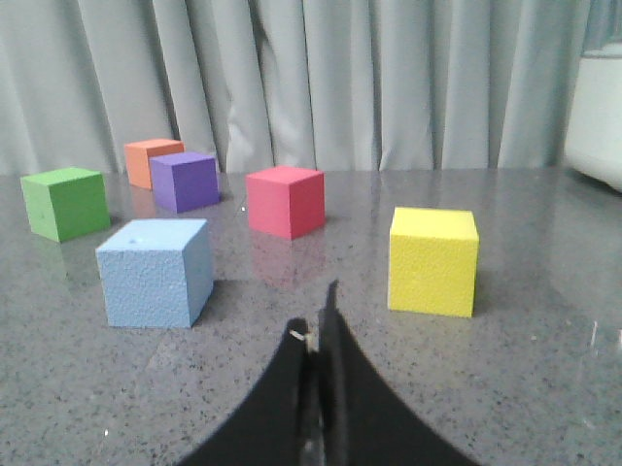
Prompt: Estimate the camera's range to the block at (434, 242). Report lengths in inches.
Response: ~13.0 in.

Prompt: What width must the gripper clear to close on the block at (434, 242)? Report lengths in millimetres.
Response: ~57 mm.

